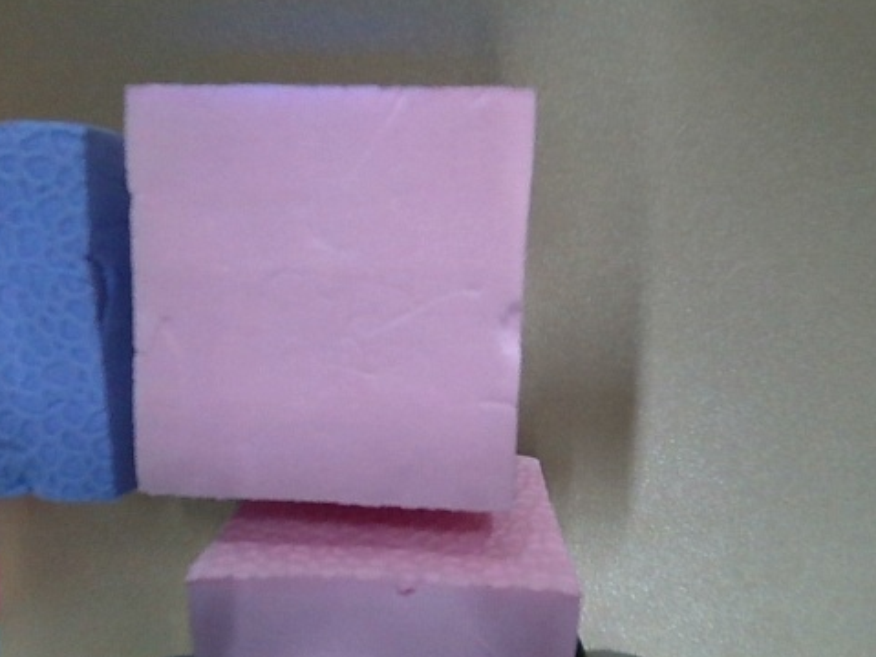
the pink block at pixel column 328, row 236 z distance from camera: 10.0 cm.
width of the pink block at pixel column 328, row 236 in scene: 5.6 cm.
